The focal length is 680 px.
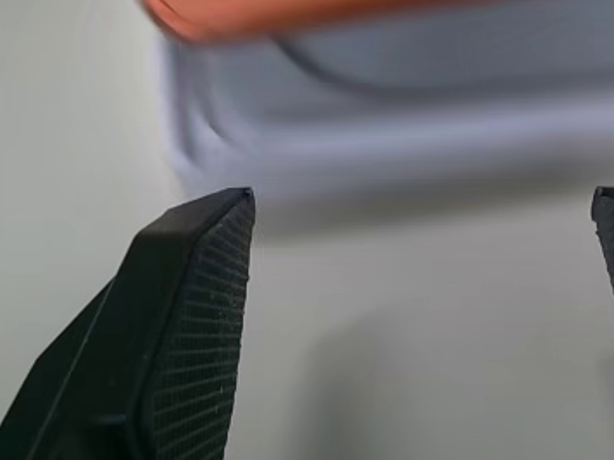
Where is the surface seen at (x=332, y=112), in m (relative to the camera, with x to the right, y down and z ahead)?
(0.006, -0.029, 0.165)

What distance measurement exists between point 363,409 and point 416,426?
0.010 meters

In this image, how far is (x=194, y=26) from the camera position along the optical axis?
117 mm

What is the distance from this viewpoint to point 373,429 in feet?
0.411

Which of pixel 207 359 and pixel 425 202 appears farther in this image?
pixel 425 202

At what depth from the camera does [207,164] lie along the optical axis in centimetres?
15.7

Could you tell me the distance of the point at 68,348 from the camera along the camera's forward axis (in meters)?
0.067

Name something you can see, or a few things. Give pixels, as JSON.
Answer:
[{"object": "white box", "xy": [513, 121]}]

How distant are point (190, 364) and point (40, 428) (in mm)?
15

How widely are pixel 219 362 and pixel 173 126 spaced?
0.090m

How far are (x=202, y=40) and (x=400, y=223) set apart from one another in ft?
0.195

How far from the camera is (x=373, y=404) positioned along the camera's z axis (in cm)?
12.7

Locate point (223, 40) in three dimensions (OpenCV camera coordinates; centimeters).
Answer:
(-1.5, -3.3, 11.9)

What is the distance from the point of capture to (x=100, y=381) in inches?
2.50

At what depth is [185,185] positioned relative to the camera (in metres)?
0.154

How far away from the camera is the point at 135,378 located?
2.49 inches

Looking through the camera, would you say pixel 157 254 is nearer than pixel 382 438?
Yes
